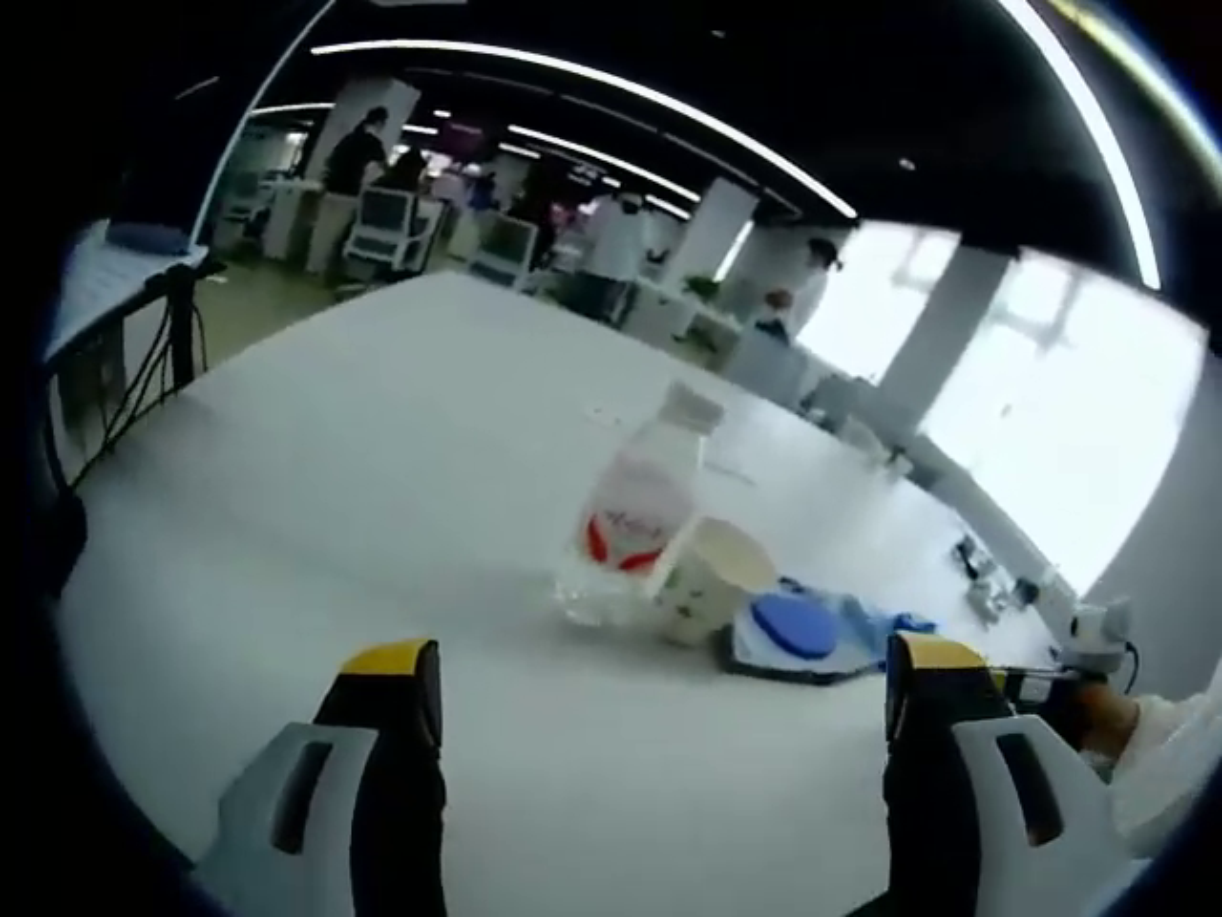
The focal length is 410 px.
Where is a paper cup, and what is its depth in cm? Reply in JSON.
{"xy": [722, 568], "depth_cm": 26.1}
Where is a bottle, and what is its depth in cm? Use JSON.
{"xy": [642, 501], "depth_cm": 21.6}
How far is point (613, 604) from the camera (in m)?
0.265
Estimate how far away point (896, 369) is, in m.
2.801
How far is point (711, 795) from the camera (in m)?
0.190
